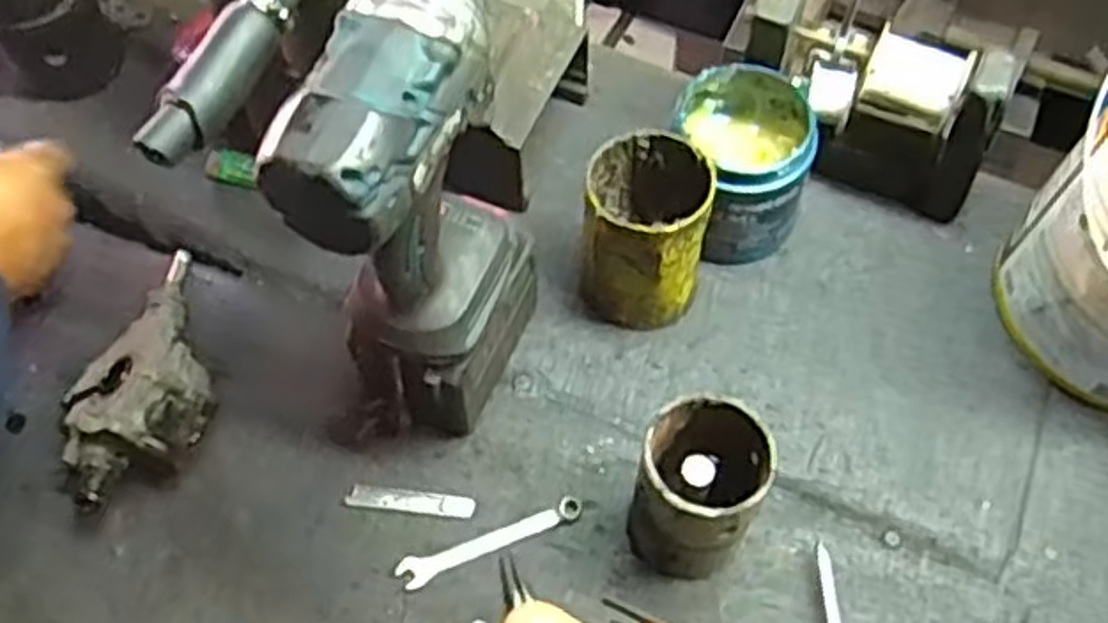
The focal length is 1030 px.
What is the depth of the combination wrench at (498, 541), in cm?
60.6
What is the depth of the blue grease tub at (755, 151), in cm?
68.2
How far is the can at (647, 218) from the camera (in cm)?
64.7
